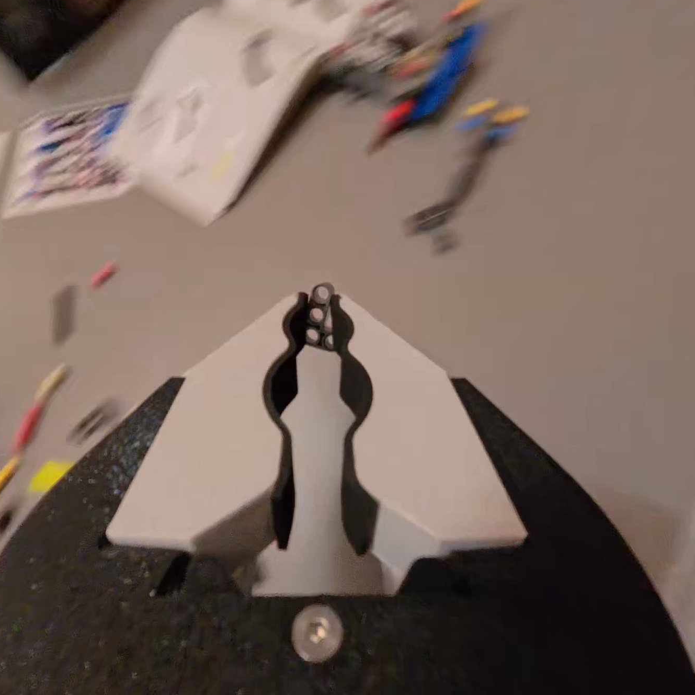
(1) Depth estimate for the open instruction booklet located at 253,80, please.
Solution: 24.0 cm
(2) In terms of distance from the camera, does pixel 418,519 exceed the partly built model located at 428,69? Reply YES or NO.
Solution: NO
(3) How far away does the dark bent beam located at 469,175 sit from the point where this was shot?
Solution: 22.8 cm
